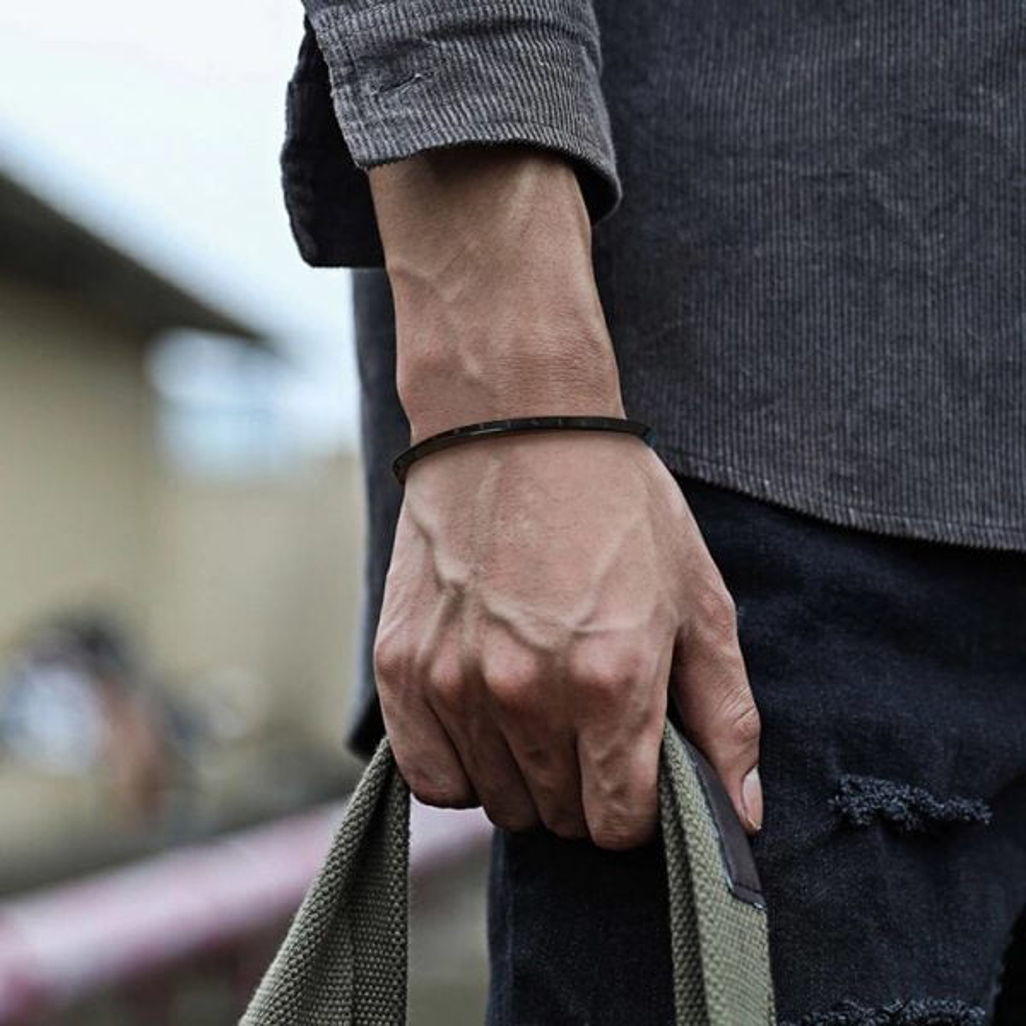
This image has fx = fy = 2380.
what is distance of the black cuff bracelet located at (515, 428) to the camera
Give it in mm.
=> ~610 mm
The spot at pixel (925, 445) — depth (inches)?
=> ~26.7 in
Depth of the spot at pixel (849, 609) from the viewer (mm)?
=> ~656 mm
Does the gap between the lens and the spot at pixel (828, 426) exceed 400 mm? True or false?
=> True
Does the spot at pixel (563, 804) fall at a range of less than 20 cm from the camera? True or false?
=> False
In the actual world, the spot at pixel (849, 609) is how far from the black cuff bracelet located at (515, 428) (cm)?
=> ~11.3 cm
